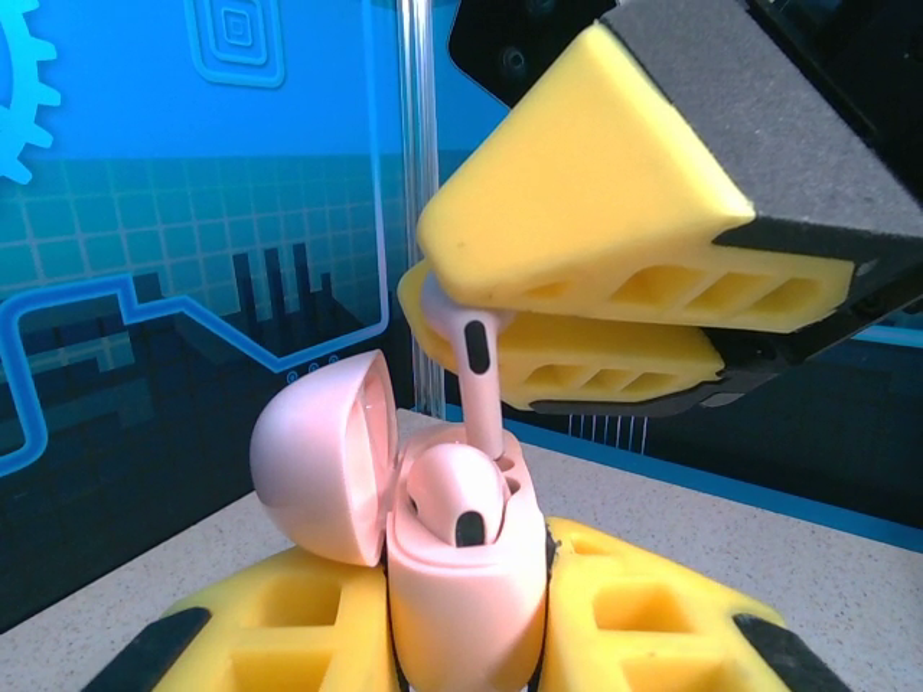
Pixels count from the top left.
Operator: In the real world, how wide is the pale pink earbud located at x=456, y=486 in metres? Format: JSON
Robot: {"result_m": 0.013}
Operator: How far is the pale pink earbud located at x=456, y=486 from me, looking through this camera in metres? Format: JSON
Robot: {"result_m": 0.068}
